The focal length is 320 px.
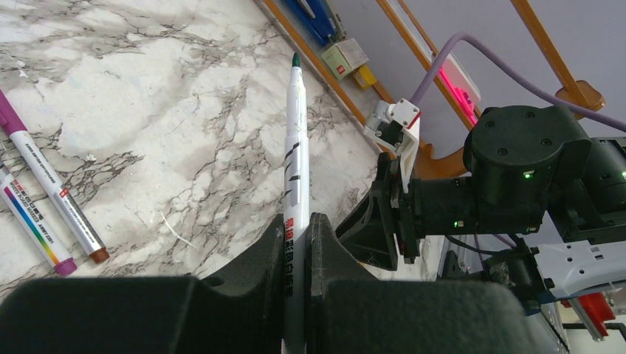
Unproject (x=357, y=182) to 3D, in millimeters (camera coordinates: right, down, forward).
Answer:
(64, 2, 494)

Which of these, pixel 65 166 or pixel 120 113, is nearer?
pixel 65 166

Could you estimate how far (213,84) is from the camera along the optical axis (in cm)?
36.5

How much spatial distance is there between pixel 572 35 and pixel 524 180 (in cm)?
52.6

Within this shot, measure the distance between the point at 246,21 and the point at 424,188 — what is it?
1.202 ft

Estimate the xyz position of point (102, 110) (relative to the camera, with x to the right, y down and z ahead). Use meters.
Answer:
(-0.175, -0.058, 0.260)

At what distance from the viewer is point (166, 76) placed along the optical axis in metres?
0.32

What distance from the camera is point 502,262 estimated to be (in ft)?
1.54

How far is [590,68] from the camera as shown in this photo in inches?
22.59

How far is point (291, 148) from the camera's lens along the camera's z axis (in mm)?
127

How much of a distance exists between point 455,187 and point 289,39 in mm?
392

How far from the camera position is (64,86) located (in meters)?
0.25

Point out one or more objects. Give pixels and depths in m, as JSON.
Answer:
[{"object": "marble table", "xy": [148, 88], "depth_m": 0.301}, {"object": "white pen", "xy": [295, 155], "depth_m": 0.126}]

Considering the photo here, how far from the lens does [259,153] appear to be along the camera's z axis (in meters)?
0.37

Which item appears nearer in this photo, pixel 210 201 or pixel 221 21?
pixel 210 201

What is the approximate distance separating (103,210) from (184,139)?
10.2 cm

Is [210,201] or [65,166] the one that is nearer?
[65,166]

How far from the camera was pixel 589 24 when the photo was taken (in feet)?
1.80
